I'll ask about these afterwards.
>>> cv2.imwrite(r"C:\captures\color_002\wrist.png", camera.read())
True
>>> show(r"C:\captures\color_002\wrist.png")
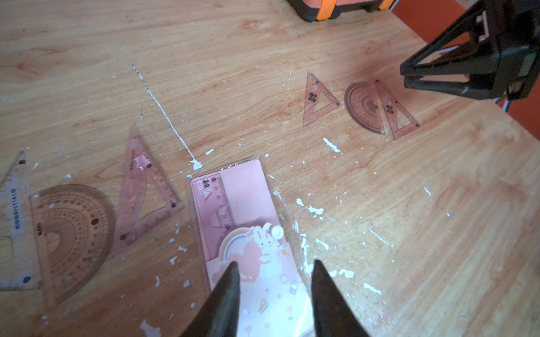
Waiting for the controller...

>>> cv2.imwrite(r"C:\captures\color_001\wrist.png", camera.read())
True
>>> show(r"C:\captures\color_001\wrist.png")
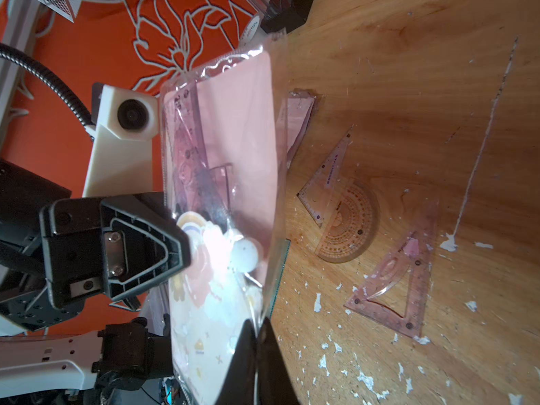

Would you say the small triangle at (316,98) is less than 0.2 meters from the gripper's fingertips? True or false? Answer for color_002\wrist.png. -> false
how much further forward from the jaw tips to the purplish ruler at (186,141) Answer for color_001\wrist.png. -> approximately 0.063 meters
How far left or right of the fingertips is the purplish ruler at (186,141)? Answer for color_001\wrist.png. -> left by 0.040 meters
